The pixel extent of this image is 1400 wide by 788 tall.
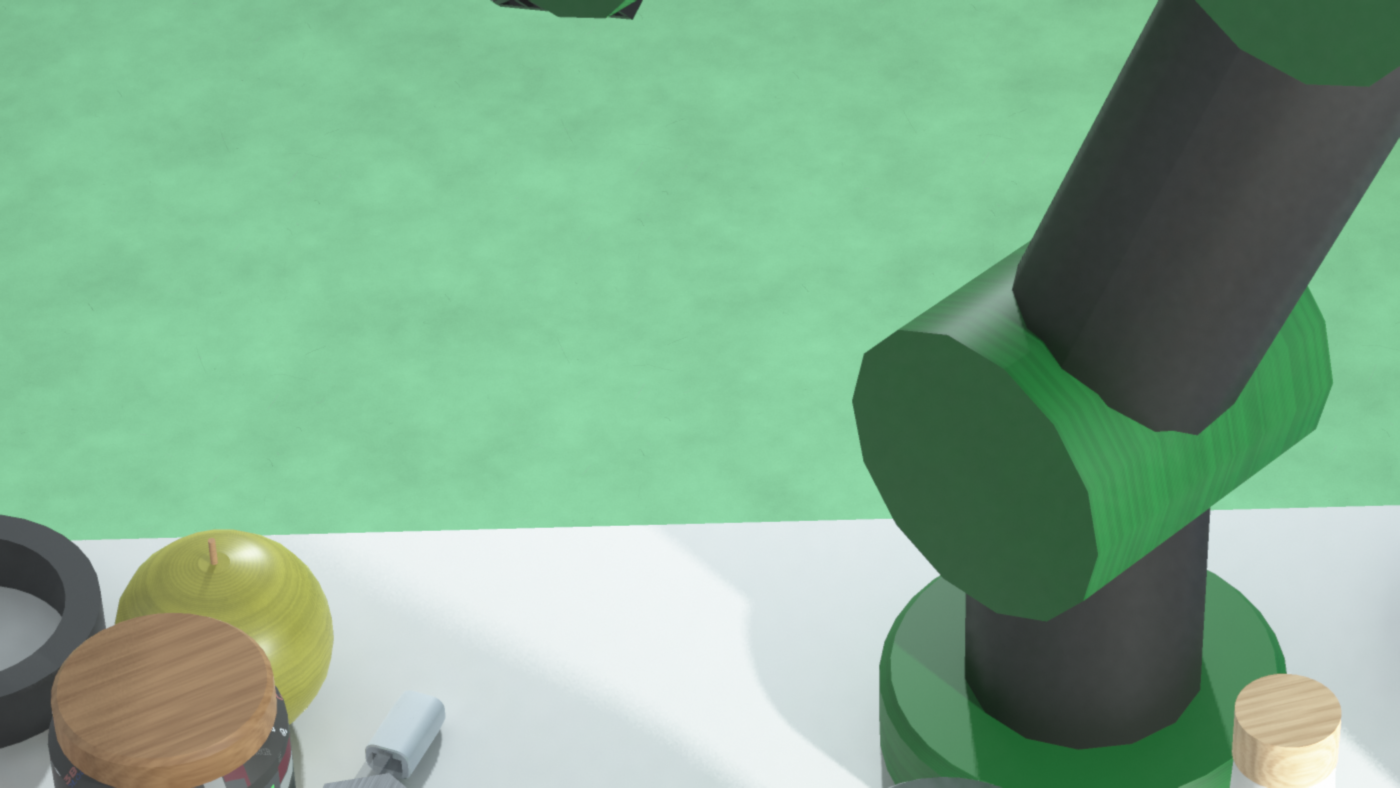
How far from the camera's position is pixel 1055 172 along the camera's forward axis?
3.32 m

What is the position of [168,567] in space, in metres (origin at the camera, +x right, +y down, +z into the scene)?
(-0.183, 0.060, 1.669)

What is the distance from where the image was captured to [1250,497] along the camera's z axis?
3062 mm

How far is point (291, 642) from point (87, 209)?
1693mm

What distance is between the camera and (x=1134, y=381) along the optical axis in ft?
4.96

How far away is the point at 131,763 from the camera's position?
4.988ft

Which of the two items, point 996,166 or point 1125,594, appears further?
point 996,166

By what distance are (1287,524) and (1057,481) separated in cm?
26.9

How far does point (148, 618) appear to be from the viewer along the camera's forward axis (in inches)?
61.78

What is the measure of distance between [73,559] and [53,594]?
0.73 inches

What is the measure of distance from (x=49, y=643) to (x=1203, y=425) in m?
0.43

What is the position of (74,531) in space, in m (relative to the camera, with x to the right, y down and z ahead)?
(-0.396, 0.087, 3.066)

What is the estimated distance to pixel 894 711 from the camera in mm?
1656

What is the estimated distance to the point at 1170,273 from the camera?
1468 mm

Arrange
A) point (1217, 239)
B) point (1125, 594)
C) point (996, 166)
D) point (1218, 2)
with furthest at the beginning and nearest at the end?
1. point (996, 166)
2. point (1125, 594)
3. point (1217, 239)
4. point (1218, 2)

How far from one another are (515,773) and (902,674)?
0.458 feet

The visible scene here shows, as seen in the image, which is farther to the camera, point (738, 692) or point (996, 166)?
point (996, 166)

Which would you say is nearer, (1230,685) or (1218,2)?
(1218,2)

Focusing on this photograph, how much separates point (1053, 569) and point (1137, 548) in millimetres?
28

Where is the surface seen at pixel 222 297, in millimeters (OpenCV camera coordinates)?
(-319, -65, 3242)

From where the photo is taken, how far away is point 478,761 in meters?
1.69

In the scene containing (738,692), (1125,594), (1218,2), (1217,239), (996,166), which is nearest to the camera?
(1218,2)

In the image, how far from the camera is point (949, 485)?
61.82 inches
